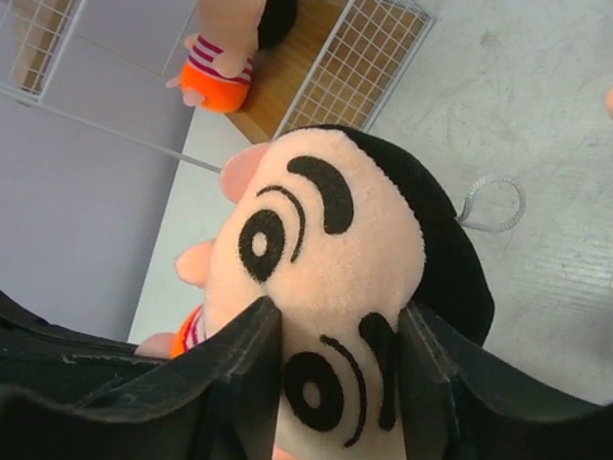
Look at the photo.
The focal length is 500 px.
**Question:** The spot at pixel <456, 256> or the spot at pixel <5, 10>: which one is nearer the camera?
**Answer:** That would be the spot at pixel <456, 256>.

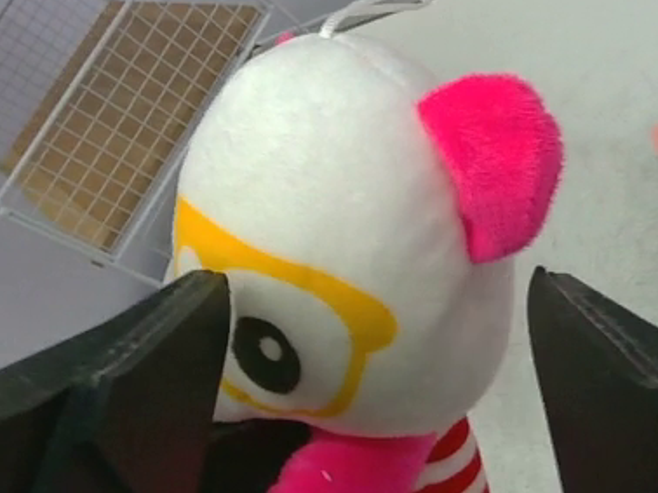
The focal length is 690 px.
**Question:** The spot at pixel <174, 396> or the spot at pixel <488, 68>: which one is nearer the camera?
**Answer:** That would be the spot at pixel <174, 396>.

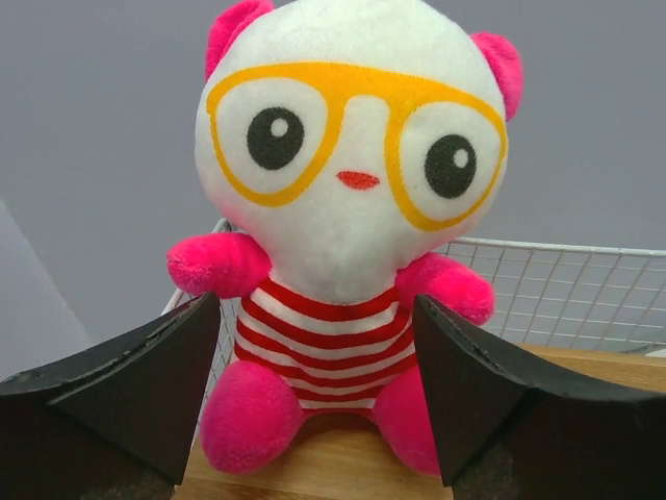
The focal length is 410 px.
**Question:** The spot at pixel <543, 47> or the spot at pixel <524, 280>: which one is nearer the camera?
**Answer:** That would be the spot at pixel <524, 280>.

